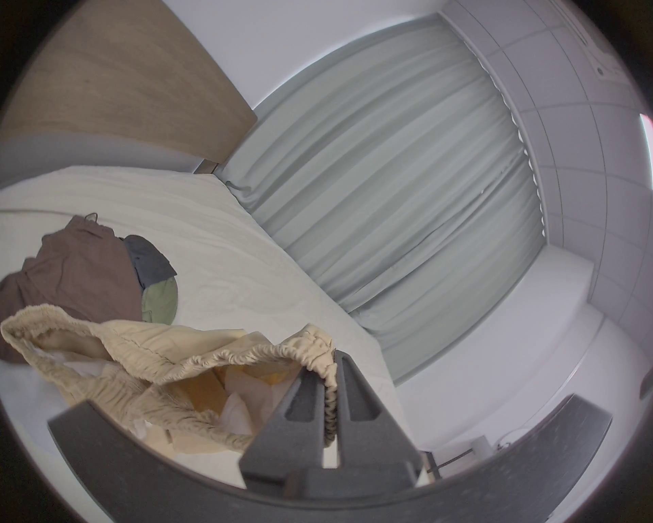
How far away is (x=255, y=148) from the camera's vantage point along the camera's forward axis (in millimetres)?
951

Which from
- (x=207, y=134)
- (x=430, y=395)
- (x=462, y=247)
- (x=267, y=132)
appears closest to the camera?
(x=207, y=134)

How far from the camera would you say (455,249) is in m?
1.297

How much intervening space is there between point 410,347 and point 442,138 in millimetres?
1923

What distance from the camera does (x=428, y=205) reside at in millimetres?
1200

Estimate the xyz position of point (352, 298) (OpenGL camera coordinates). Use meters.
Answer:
(0.209, -0.295, -1.422)

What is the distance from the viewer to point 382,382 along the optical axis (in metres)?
0.993

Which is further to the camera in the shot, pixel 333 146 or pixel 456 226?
pixel 456 226

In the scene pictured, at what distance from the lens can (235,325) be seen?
1.512 ft

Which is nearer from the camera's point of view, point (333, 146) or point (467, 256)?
point (333, 146)

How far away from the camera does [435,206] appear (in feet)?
3.926

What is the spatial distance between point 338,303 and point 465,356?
158.4cm

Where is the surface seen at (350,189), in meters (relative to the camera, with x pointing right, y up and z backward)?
(0.165, 0.495, -1.149)

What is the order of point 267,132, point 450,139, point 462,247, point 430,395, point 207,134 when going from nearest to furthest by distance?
point 207,134 → point 267,132 → point 450,139 → point 462,247 → point 430,395

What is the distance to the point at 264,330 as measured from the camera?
0.544m

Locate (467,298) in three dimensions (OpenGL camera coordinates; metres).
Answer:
(1.421, -0.371, -1.468)

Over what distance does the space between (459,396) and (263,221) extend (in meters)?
2.474

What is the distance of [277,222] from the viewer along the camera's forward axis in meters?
1.197

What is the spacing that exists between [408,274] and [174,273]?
1.503m

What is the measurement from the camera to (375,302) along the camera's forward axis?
1.483 meters

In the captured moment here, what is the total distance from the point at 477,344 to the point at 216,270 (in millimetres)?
2411

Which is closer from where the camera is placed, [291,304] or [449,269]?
[291,304]

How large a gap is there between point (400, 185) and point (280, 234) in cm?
92.0
